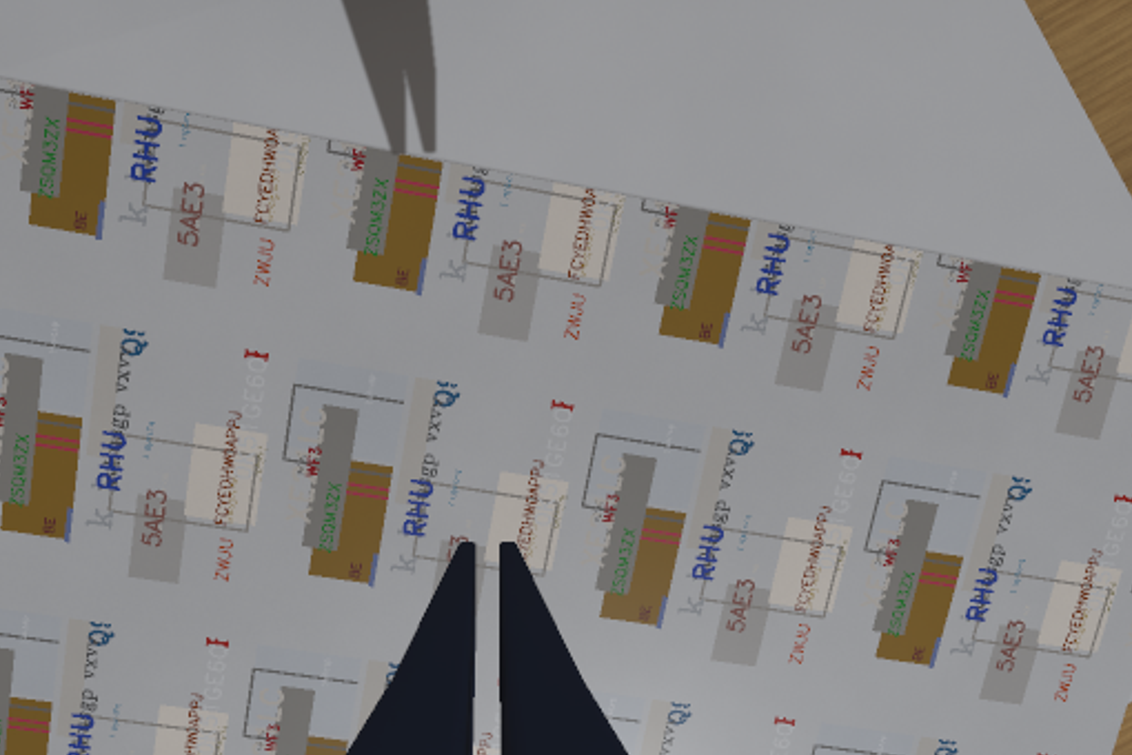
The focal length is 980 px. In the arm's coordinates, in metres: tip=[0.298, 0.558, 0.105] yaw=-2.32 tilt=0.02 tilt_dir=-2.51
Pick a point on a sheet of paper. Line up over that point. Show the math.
Sheet of paper: at (564, 394)
Spot straight below the gripper: (481, 467)
Error right in the picture: about 0.019 m
Error up in the picture: about 0.018 m
Picture right, in the arm's axes = (cos(yaw), sin(yaw)) = (cos(-2.32), sin(-2.32)) = (-0.681, -0.732)
Picture up, in the arm's axes = (-sin(yaw), cos(yaw)) = (0.732, -0.681)
Move = error right * picture right + error up * picture up = 0.019 * (-0.681, -0.732) + 0.018 * (0.732, -0.681) = (0.000, -0.026) m
Goal = tip + move = (0.298, 0.558) + (0.000, -0.026) = (0.298, 0.532) m
Distance to move = sqrt(0.000^2 + (-0.026)^2) = 0.026 m
Already lined up (within 0.02 m)? 0.026 >= 0.02, so no
